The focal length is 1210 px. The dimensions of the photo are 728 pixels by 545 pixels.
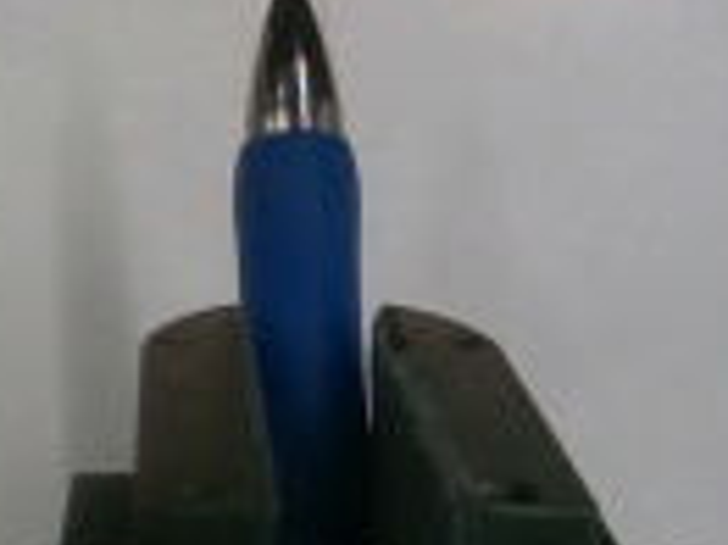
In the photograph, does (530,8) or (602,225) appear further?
(530,8)

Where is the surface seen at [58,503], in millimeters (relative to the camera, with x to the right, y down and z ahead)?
(-42, 32, 162)

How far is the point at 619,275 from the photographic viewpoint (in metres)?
0.20

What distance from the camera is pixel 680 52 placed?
223mm

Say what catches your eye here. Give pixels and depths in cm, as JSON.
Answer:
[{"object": "blue pen", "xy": [297, 247], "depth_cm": 9.3}]

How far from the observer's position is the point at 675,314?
0.642ft

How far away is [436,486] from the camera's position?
79 millimetres

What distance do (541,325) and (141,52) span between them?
0.08 meters

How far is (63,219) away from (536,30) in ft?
0.30

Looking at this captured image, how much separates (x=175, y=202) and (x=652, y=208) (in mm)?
78

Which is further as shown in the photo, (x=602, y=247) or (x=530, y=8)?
(x=530, y=8)

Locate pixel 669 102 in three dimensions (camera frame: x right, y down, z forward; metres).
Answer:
(0.051, -0.029, 0.217)

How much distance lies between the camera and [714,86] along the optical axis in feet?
0.72

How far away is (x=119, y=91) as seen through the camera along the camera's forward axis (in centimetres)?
19.8

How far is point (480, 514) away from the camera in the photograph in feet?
0.24

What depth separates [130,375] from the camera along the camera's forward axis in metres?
0.17

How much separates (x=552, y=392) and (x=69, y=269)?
0.246ft
